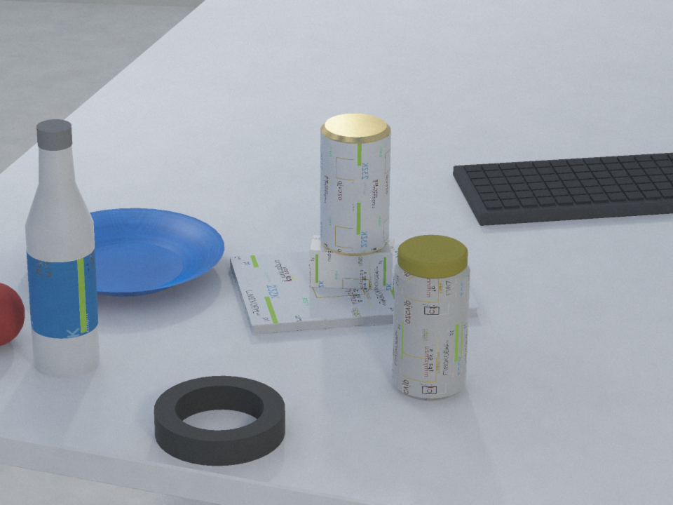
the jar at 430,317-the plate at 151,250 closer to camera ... The jar
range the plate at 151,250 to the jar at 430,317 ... 0.41 metres
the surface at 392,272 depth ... 2.03 metres
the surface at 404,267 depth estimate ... 1.83 metres
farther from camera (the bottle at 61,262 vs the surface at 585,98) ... The surface at 585,98
